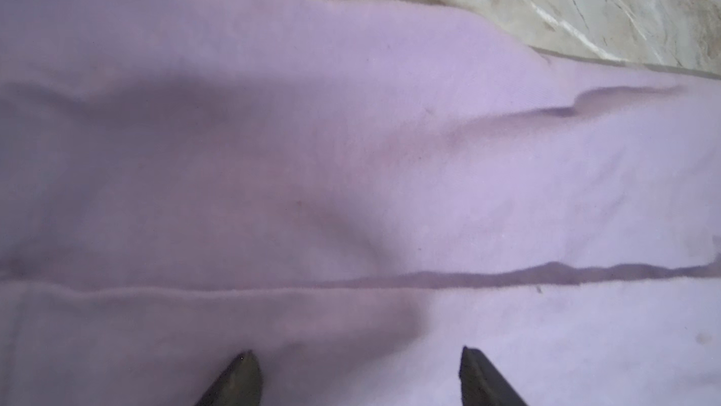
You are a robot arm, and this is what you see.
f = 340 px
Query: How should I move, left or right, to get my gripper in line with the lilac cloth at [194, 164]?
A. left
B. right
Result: A
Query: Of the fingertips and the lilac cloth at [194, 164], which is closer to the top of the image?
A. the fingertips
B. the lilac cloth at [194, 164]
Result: B
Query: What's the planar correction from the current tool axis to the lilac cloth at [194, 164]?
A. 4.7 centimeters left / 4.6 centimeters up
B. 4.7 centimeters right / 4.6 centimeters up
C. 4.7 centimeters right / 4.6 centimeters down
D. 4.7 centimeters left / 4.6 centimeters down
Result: A
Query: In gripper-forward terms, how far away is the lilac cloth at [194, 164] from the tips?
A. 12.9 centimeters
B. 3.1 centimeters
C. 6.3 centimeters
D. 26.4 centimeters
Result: B
